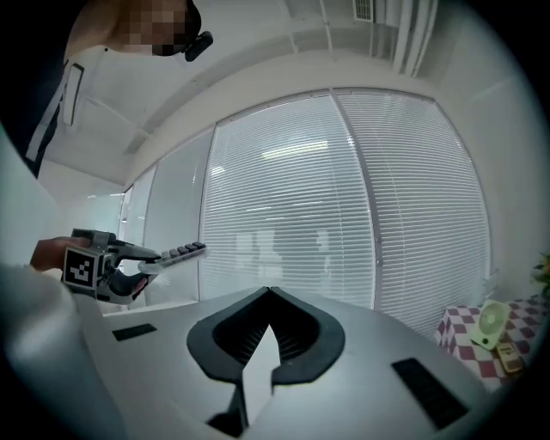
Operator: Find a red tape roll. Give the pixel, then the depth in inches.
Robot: no red tape roll in this image
